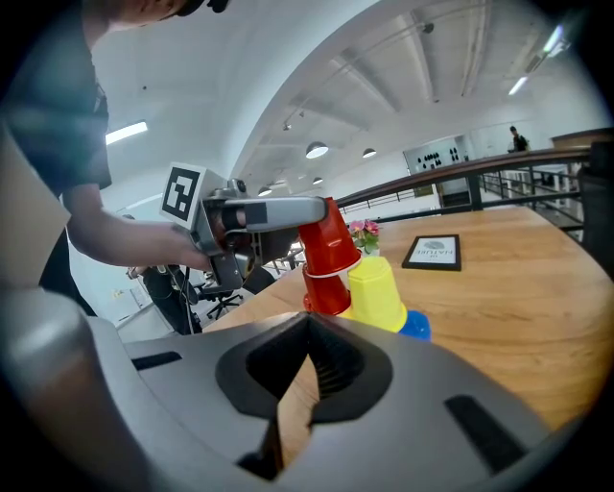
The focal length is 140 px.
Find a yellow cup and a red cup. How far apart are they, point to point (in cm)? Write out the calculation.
Yellow cup: pixel (378, 307), depth ~ 13.4 cm
Red cup: pixel (331, 252), depth ~ 14.9 cm
Offset in the image plane ~ 7.4 cm
Depth offset = 14.9 - 13.4 = 1.5 cm
Total distance = sqrt(offset in the image plane**2 + depth offset**2) = sqrt(7.4**2 + 1.5**2) = 7.6 cm
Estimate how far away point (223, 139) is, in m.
2.079
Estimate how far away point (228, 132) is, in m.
1.834
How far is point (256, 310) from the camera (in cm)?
41.8
